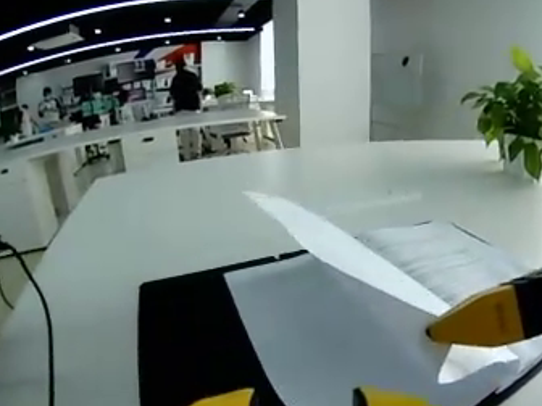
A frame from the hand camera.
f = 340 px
Please determine whether the surface at <313, 140> is closer to the camera than the surface at <507, 189>.
Options: No | Yes
=> No
the depth at the surface at <521, 392>?
Options: 2.6 ft | 0.6 ft | 5.4 ft | 1.3 ft
=> 0.6 ft
Measure the surface at <507, 189> to the surface at <276, 70>, straight line.
Options: 9.4 ft | 5.3 ft
=> 9.4 ft
Range to the surface at <292, 87>?
Options: 6.7 ft | 13.9 ft | 9.6 ft | 4.6 ft
=> 9.6 ft
